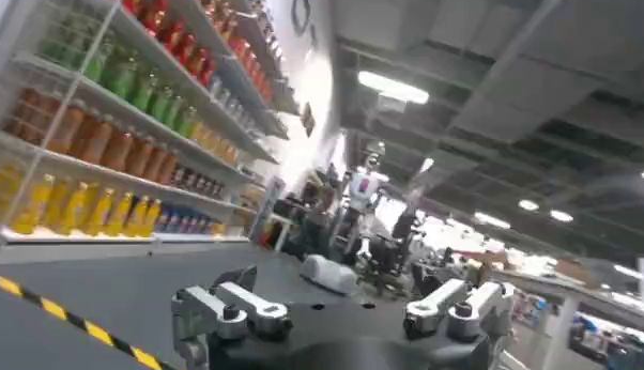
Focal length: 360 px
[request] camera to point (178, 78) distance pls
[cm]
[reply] Around 200.9 cm
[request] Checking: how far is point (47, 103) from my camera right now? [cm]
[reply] Around 136.5 cm
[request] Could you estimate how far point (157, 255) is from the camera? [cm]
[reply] Around 233.5 cm
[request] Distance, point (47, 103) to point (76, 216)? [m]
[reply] Around 0.511 m
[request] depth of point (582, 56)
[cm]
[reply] Around 346.8 cm
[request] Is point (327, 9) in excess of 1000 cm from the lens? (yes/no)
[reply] No
